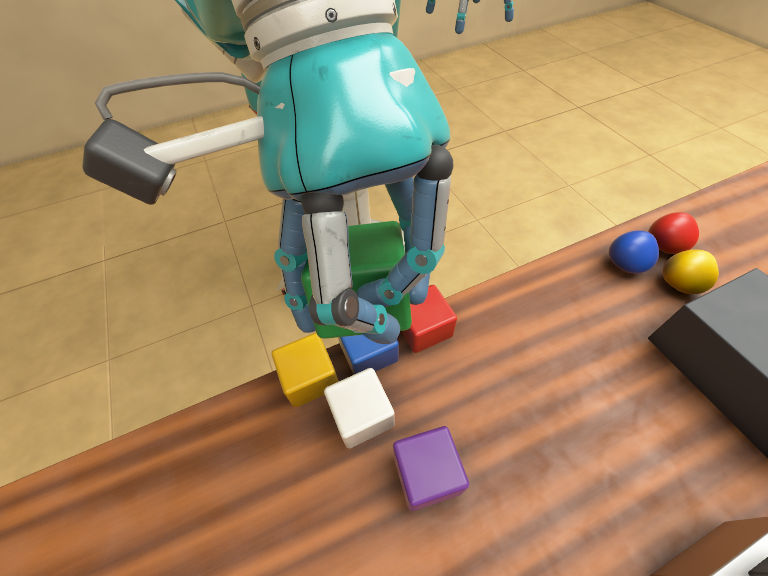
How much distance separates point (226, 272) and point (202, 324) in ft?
0.871

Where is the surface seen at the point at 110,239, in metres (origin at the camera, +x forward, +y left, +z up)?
(1.813, 1.307, 0.232)

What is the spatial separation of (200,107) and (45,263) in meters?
1.288

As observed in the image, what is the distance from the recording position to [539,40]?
2924 millimetres

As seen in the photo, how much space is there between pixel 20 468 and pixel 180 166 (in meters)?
1.557

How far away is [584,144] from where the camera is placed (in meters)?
2.135

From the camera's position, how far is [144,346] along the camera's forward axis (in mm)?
1469

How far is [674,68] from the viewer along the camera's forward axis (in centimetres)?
260.6

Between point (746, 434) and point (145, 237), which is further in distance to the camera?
point (145, 237)

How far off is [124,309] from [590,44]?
11.498 feet

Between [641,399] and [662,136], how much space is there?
2.358 metres

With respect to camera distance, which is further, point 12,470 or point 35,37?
point 35,37

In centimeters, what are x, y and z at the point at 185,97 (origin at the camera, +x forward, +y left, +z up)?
(232.7, 121.8, 116.9)

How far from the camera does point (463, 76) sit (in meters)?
2.631

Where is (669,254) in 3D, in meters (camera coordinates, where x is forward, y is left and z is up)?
(0.569, -0.428, 0.050)

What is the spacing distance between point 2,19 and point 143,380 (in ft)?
6.127

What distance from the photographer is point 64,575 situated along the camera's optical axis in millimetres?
363

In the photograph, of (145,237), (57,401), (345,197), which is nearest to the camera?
(345,197)

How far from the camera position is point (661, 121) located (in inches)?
88.31

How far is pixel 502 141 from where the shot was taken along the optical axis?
7.137 feet

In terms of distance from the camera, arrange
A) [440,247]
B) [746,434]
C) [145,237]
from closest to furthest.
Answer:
[440,247] < [746,434] < [145,237]

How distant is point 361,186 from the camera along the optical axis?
144 millimetres

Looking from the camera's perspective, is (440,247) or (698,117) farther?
(698,117)
